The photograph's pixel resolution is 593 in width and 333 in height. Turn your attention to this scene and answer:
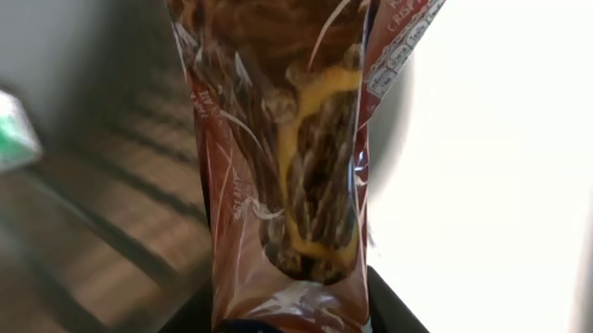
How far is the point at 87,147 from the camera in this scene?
0.324 m

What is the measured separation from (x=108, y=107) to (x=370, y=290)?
12.88 inches

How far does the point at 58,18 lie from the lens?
0.300m

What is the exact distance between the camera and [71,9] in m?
0.305

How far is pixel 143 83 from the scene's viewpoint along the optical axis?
0.358 m

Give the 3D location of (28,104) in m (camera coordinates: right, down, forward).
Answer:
(-0.208, -0.048, 0.295)

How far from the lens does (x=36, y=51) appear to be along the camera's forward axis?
11.54 inches

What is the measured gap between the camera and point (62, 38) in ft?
0.999

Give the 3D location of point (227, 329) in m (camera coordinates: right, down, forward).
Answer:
(-0.012, 0.028, 0.069)

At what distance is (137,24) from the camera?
1.128 ft

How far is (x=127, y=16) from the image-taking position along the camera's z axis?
336 mm

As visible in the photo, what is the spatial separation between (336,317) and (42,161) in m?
0.312

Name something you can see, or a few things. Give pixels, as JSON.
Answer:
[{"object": "crinkly brown-and-red plastic snack packet", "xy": [297, 147]}]

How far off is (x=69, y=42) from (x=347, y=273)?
0.330 m
